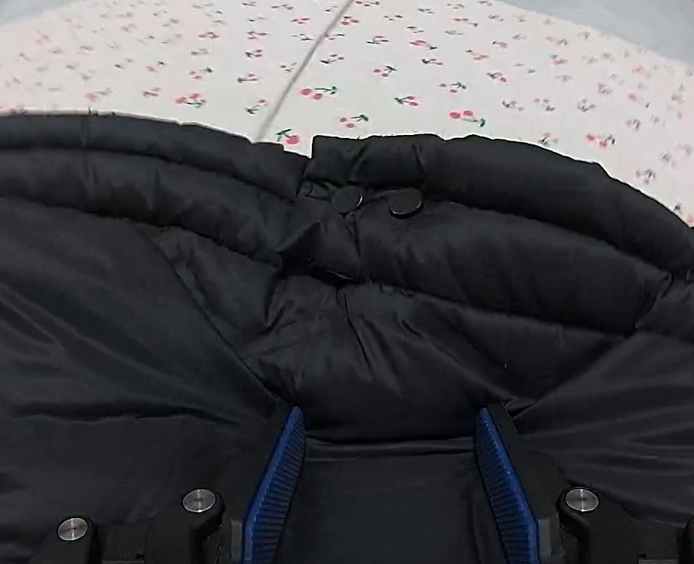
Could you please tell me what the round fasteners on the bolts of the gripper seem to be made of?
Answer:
They seem to be made of shiny, silver-coloured metal.
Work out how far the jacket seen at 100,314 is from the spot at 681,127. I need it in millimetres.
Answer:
422 mm
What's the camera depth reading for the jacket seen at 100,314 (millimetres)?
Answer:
120 mm
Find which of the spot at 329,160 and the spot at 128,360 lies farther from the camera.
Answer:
the spot at 329,160
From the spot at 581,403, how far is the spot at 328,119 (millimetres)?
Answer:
206 mm
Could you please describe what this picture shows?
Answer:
A black, quilted, puffy garment with snap buttons lies on a pale fabric with a small cherry print, with the gripper's two blue-padded jaws visible at the bottom.
